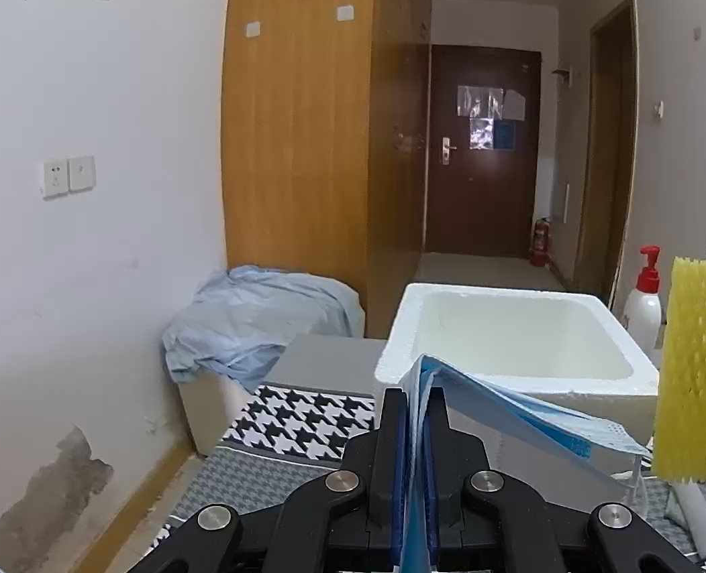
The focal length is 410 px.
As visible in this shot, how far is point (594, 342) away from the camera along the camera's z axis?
282 mm

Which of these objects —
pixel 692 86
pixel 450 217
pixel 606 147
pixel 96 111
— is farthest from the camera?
pixel 450 217

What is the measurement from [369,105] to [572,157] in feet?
7.421

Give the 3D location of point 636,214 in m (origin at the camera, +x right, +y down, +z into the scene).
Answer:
(1.420, -0.377, 1.713)

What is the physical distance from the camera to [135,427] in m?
1.116

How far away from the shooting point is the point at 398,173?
216.0cm

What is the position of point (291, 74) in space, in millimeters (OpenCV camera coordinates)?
(-245, -768, 1360)

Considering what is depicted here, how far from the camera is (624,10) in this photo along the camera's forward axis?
5.080 feet

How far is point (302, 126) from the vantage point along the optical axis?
1.414 m

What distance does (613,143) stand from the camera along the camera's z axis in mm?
2279

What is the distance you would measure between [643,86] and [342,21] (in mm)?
1505

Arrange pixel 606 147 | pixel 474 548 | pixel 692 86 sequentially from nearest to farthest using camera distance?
1. pixel 474 548
2. pixel 692 86
3. pixel 606 147

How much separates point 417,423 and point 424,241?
3.955 metres

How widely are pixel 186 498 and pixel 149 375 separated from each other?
1.011m

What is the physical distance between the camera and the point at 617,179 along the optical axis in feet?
7.340

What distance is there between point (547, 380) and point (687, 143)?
167.1 centimetres

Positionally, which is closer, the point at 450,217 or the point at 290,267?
the point at 290,267

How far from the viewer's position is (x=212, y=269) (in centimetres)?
155.8

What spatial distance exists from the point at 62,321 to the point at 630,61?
2752 mm

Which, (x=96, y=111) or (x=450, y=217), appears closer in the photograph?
(x=96, y=111)

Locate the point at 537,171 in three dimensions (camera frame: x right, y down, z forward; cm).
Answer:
(170.5, -109.7, 350.4)

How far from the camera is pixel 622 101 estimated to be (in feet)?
6.549

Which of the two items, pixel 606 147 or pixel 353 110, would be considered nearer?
pixel 353 110
